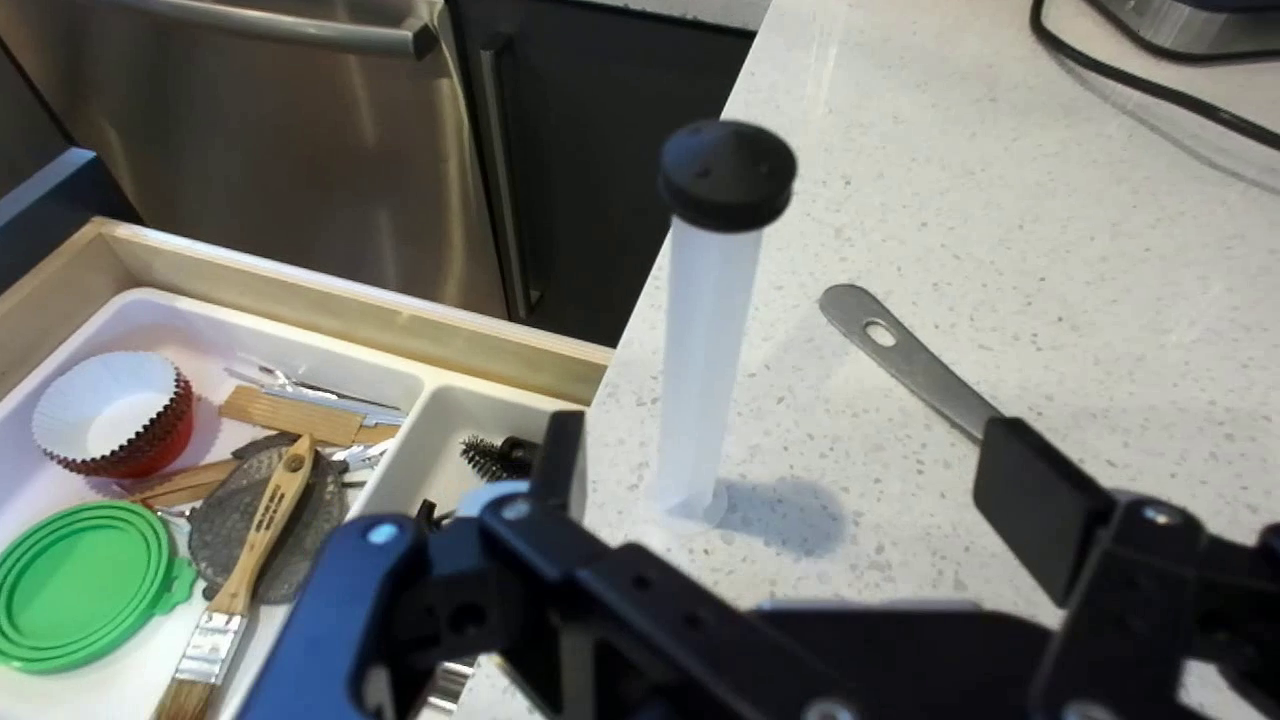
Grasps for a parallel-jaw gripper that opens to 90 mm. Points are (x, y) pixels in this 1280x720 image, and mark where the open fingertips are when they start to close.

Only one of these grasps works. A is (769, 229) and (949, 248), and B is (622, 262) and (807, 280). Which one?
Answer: B

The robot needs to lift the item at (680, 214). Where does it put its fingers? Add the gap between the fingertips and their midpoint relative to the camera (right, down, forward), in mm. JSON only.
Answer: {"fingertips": [[611, 250], [821, 277]], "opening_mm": 50, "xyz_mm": [17, -23, 175]}

